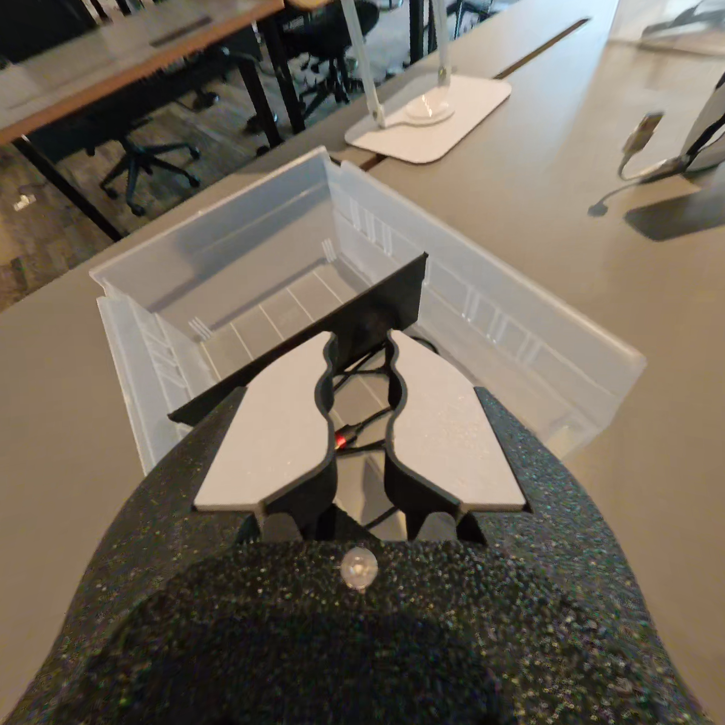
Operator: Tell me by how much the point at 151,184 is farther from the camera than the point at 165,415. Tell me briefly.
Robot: Roughly 190.1 centimetres.
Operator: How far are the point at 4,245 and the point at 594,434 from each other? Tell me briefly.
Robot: 321.9 centimetres
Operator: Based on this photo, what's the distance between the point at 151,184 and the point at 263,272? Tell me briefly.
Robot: About 250.1 centimetres.
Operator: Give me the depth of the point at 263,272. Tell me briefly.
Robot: Approximately 30.4 centimetres.
